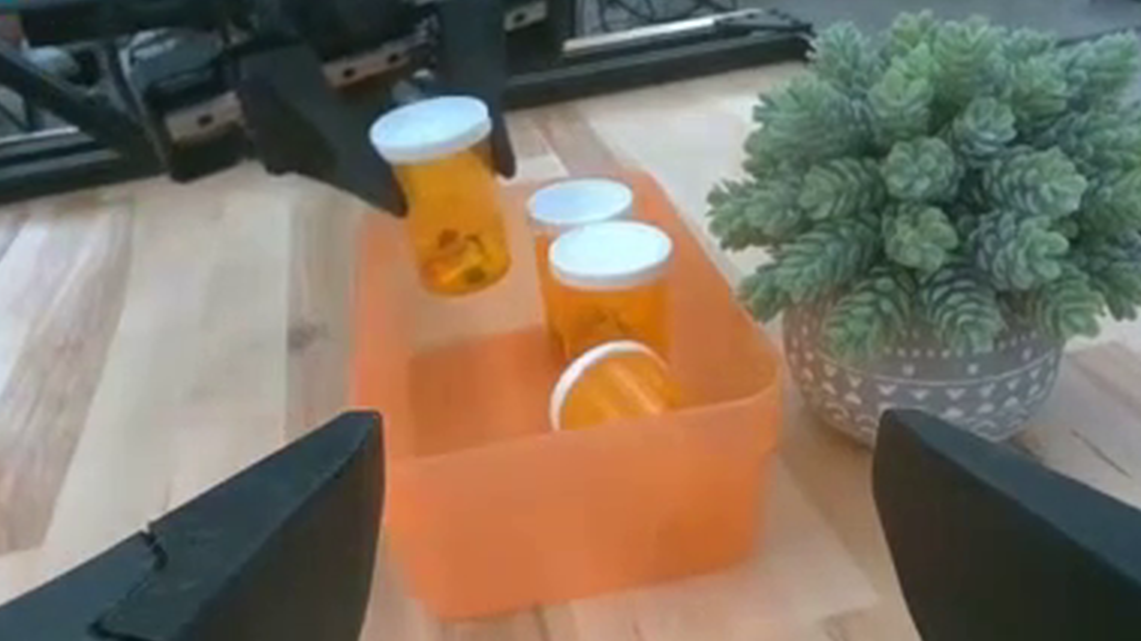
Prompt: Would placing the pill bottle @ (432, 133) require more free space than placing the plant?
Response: No.

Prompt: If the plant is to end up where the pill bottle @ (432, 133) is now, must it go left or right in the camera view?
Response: Left.

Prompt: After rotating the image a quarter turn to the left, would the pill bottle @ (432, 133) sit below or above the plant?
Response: Below.

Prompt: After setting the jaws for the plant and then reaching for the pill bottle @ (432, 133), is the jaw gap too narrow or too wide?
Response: Too wide.

